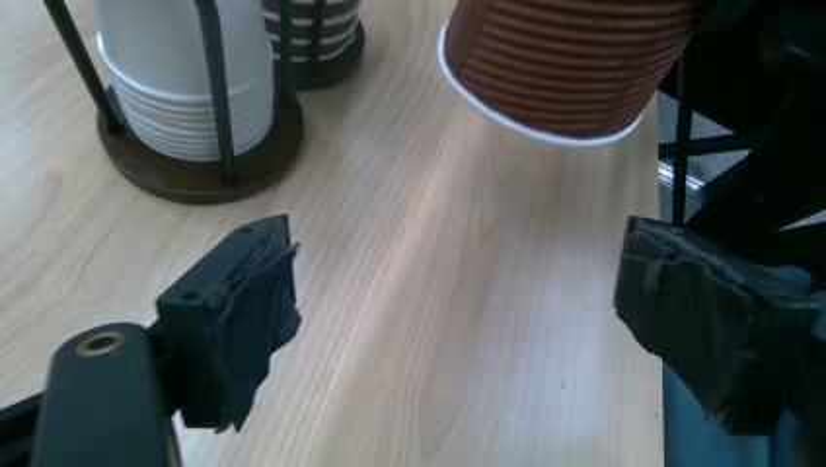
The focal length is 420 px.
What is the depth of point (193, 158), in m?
0.22
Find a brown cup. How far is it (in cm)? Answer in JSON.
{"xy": [560, 63], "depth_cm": 12.6}
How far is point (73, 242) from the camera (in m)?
0.20
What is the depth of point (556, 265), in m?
0.27
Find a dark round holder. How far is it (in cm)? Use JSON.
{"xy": [180, 179], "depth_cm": 21.7}
